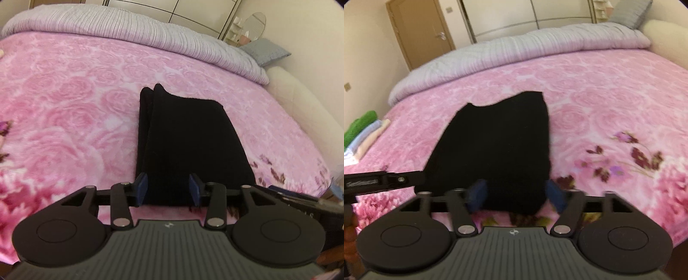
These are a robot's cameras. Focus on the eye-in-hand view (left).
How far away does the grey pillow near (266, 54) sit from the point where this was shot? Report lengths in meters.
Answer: 1.069m
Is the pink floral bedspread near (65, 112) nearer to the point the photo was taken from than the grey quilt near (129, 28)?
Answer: yep
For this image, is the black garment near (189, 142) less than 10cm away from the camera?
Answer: nope
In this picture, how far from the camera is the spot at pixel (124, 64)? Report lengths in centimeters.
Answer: 51.7cm
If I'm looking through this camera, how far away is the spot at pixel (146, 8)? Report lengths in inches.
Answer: 62.7in
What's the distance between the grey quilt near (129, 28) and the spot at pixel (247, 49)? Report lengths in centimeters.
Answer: 110.8cm
